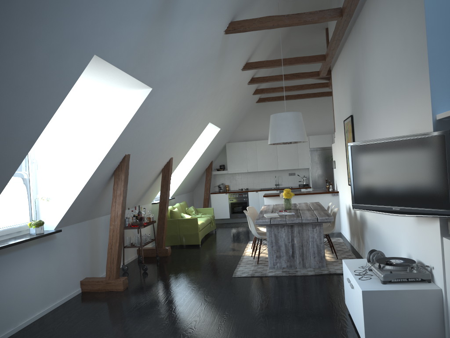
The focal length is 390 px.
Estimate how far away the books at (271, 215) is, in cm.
607.9
